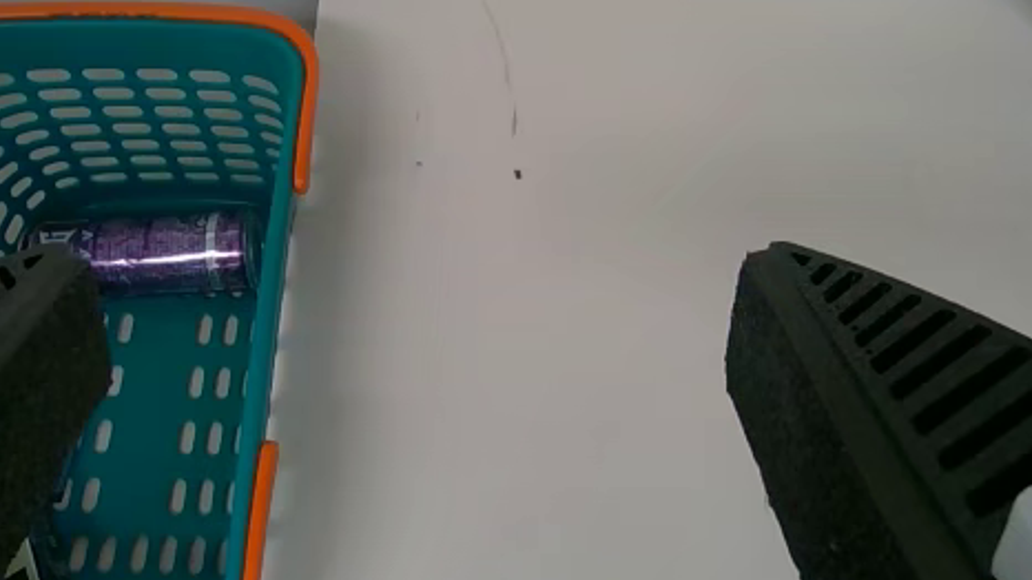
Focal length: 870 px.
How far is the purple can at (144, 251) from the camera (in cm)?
58.4
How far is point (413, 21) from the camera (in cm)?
55.5
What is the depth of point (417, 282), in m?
0.472
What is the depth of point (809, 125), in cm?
52.1
